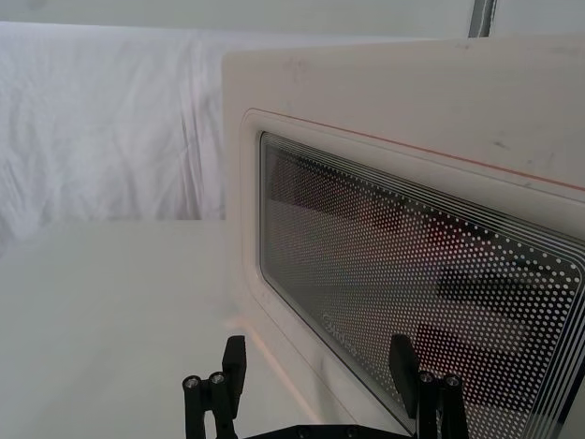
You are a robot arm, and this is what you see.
**How far does the camera sit from the point at (236, 203)? A rough figure will do.**
Roughly 334 mm

**From the camera's point of view, which is nearer: the point at (168, 343) or the point at (450, 111)?**
The point at (450, 111)

**how far is it the point at (290, 255) to the point at (450, 111)
A rough figure will do.**
Roughly 165 mm

